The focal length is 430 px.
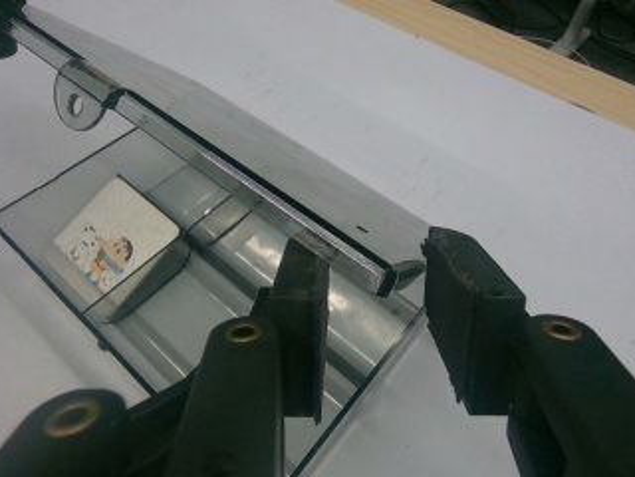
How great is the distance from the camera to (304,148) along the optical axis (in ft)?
0.968

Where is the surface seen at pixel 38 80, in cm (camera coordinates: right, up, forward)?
(-21.0, 11.9, 33.5)

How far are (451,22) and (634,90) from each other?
178 millimetres

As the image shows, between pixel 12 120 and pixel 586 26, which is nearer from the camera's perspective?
pixel 12 120

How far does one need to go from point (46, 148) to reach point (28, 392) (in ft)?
0.543

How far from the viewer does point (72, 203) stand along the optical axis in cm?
23.5

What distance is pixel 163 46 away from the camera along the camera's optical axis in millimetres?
359

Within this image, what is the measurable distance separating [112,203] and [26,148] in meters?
0.110

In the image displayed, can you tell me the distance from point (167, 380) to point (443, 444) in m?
0.132

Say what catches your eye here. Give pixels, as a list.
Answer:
- lid [247, 187]

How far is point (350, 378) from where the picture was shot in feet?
0.682

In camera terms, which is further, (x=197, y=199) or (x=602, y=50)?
(x=602, y=50)

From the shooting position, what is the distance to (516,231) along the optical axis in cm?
25.4

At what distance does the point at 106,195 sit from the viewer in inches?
9.42

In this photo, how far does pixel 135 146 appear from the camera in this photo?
0.245 m

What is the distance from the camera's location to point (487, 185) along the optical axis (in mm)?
275

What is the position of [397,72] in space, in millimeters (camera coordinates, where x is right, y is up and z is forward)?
(65, 133, 341)

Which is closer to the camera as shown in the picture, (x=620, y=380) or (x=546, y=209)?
(x=620, y=380)
